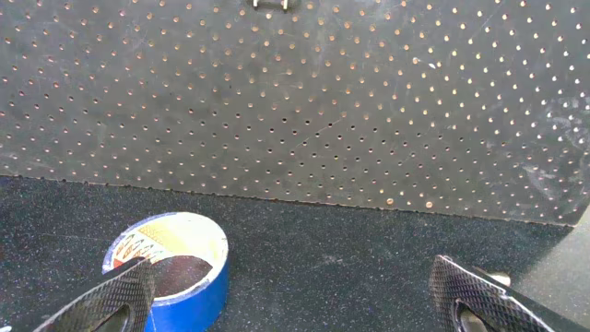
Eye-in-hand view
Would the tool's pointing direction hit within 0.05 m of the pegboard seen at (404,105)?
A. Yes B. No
B.

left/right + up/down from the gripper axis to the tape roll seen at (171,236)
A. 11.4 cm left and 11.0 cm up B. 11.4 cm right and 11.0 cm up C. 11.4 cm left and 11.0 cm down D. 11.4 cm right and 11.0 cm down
C.

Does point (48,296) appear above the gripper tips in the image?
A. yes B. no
B.

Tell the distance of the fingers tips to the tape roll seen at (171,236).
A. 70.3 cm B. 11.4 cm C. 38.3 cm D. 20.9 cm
D.

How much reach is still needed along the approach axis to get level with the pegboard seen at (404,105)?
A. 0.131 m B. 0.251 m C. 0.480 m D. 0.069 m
B.

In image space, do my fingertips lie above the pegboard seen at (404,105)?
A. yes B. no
B.

